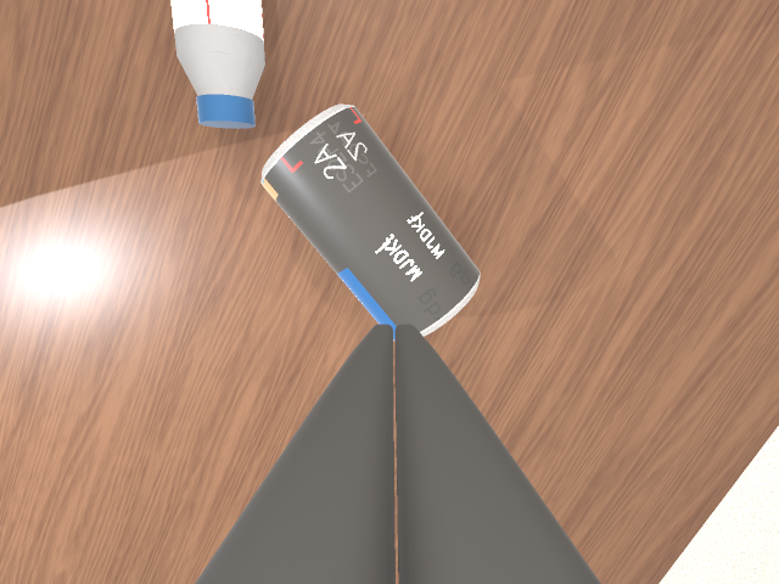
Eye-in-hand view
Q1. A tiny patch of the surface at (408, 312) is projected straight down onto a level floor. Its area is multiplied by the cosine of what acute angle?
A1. 19 deg

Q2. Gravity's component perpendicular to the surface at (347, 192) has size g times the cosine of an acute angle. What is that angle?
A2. 6 deg

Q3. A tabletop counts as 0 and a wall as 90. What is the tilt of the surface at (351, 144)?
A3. 36 deg

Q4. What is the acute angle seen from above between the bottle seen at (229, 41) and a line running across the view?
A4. 90 deg

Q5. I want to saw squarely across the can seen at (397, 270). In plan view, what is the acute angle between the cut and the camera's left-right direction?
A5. 38 deg

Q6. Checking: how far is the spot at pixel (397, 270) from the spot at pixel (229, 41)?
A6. 14.2 centimeters

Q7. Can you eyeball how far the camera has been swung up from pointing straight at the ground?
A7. 14 deg

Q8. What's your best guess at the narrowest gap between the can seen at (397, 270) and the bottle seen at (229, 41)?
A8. 2.6 centimeters

